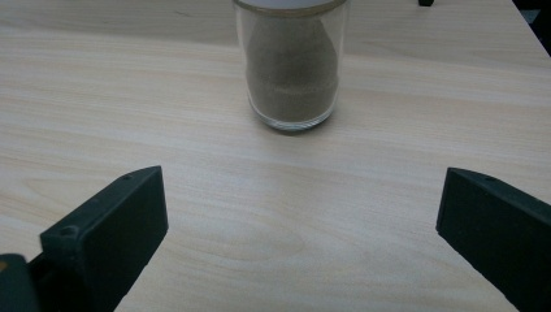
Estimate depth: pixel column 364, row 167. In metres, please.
roughly 0.162 m

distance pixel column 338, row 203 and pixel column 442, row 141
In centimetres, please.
roughly 8.0 cm

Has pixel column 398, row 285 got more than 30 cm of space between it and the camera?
nope

